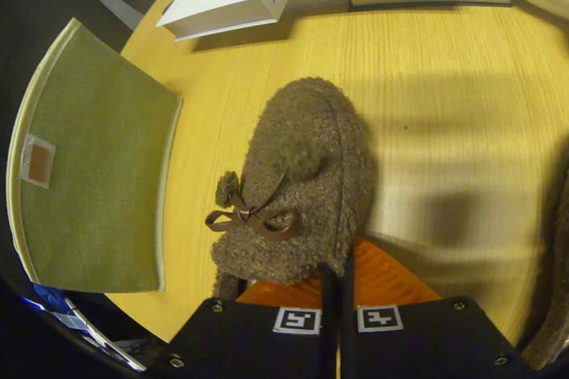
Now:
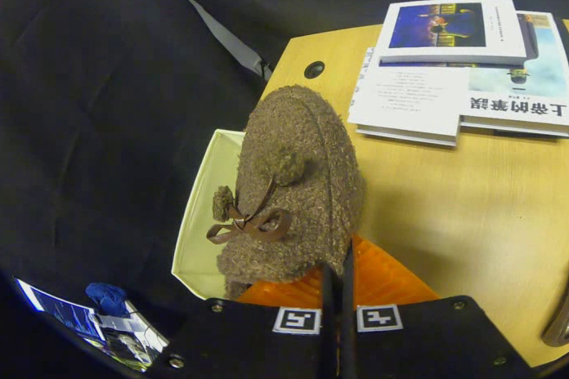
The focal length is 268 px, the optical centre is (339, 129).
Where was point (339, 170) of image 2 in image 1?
moved
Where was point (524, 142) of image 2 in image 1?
[398, 13]
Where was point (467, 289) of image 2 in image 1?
hidden
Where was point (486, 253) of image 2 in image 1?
hidden
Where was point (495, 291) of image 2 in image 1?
hidden
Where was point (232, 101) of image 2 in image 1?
hidden
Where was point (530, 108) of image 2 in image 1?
out of view
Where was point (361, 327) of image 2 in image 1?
on the gripper
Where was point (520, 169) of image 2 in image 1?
[392, 46]
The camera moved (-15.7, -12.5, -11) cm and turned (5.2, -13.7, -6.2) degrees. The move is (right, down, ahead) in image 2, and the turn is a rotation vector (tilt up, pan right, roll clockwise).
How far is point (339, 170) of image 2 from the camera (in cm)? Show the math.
In image 1: it moved, so can't triangulate
Depth ≈ 13.0 cm
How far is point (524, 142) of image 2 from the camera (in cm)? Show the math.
In image 1: (398, 13)
Lens distortion: too large to triangulate
Depth ≈ 34.3 cm
